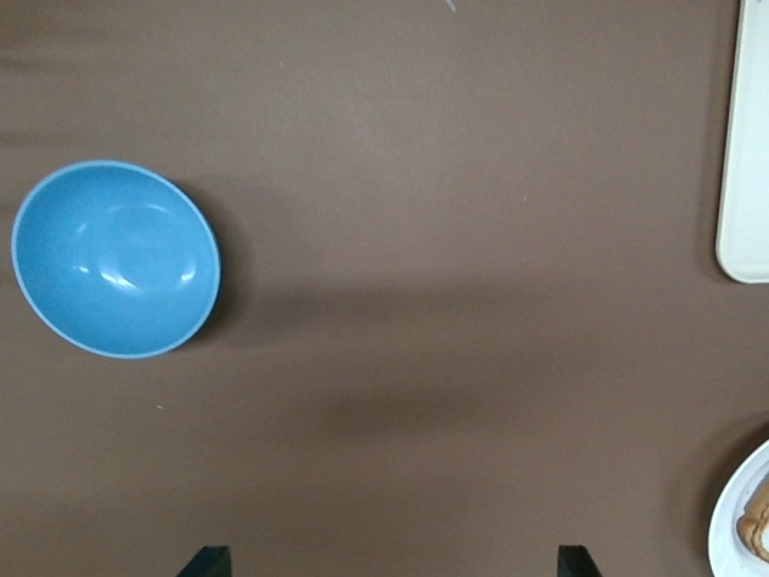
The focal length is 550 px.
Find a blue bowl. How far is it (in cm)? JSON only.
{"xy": [114, 253], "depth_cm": 41.0}
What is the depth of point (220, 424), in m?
0.47
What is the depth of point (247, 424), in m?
0.47
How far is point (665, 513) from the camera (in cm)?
53.1
